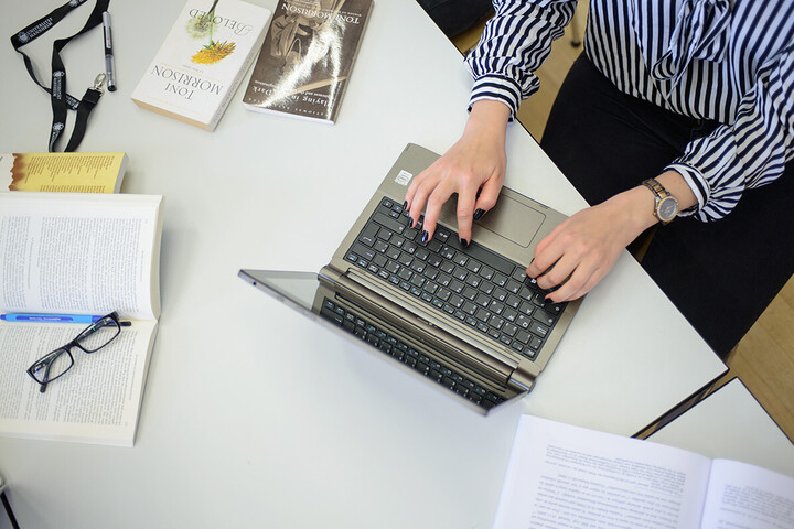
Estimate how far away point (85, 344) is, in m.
0.77
